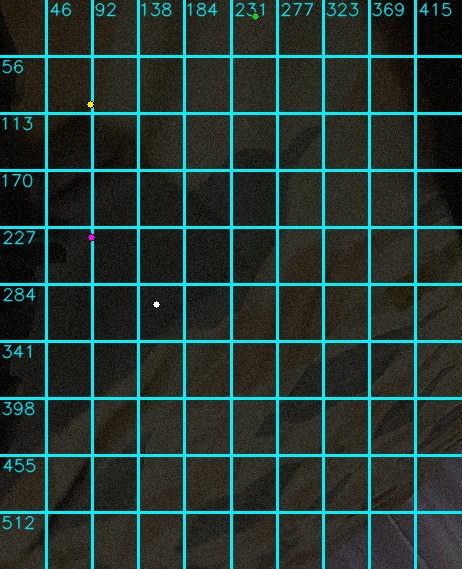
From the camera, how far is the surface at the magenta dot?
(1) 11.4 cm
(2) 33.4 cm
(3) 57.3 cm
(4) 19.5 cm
(4) 19.5 cm
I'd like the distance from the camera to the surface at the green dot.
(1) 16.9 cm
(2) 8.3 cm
(1) 16.9 cm
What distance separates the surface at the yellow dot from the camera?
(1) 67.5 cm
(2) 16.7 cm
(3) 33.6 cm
(2) 16.7 cm
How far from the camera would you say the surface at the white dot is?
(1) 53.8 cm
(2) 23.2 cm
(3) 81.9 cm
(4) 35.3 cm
(2) 23.2 cm
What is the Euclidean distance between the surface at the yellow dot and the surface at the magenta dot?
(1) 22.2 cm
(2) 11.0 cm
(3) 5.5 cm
(3) 5.5 cm
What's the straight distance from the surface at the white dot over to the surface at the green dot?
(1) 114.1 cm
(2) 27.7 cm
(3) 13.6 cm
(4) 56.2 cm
(3) 13.6 cm
